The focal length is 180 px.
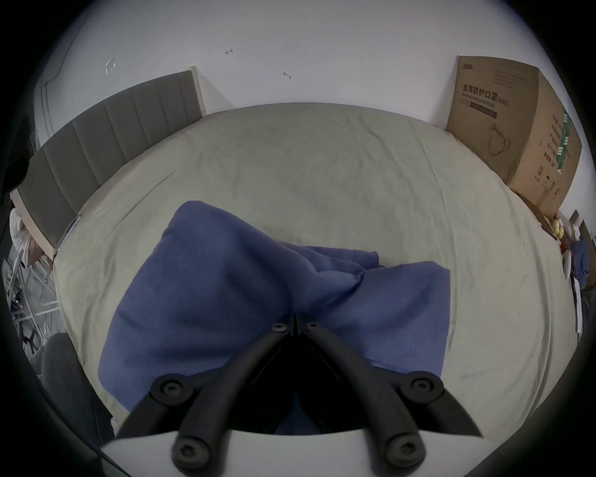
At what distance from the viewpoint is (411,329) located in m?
0.100

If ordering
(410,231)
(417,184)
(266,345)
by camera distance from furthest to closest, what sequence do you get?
(417,184) > (410,231) > (266,345)

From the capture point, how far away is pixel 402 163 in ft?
0.876

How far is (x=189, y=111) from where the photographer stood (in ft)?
2.436

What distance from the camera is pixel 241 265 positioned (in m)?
0.128

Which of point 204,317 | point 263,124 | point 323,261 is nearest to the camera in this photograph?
point 204,317

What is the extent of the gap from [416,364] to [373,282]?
73 millimetres

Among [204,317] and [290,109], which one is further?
[290,109]

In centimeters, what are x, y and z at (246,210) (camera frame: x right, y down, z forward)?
(-6.1, -3.4, 19.8)

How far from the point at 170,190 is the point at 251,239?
0.773 feet

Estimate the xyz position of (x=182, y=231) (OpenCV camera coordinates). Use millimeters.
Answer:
(-98, -7, 129)

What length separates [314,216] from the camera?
0.608 ft

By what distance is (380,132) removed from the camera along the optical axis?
39.0 centimetres

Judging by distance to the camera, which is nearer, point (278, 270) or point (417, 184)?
point (278, 270)

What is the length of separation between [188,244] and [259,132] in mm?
392

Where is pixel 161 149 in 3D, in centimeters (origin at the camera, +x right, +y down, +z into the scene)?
(-50.5, -33.2, 46.8)

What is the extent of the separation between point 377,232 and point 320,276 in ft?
0.287

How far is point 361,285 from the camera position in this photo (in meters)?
0.121

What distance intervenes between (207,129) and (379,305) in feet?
2.405

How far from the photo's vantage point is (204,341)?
103 mm

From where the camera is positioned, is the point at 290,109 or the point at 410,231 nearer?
the point at 410,231

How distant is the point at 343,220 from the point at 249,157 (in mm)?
219

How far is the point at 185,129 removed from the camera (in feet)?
2.148
